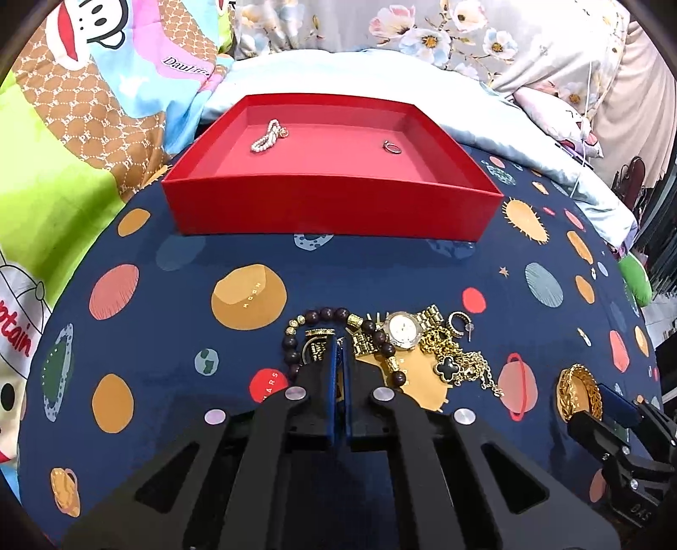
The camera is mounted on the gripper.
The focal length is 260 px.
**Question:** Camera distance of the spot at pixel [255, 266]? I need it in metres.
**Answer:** About 0.160 metres.

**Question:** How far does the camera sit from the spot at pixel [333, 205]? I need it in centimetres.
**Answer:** About 16.1 centimetres.

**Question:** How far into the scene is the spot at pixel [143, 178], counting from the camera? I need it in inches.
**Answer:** About 8.8 inches.

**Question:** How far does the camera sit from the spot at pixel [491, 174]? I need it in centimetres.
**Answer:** About 30.1 centimetres.

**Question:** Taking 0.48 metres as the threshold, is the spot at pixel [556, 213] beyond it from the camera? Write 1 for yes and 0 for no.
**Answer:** 0

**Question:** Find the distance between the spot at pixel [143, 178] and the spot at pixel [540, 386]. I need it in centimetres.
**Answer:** About 41.8 centimetres.

